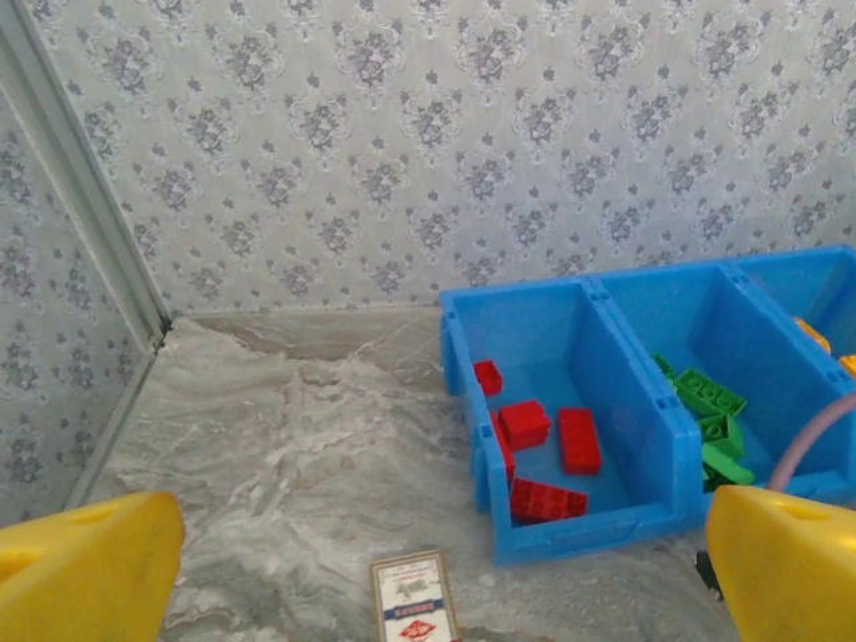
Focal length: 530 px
### How far should I advance the hand so its fingertips are level with the red lego brick near <578, 434>, in inches?
about 13.4 in

### What's the along-axis gap between the gripper tips and the small printed card, in inches?
about 7.4 in

### fingertips to the long red lego near <539, 502>, forward component along the gripper's axis only, in inches?
about 10.6 in

### Sideways, where's the long red lego near <539, 502> compared to the fingertips, in inches?
3.4 in to the right

### Could you tell me how far to the left or right the small printed card is from the fingers, in inches?
0.7 in to the left

### Does the end effector need a leftward or rightward shift to align with the red lego brick near <578, 434>?
right

### Which vertical adjustment, up or down in the camera picture, aims the jaws straight at the small printed card?
down

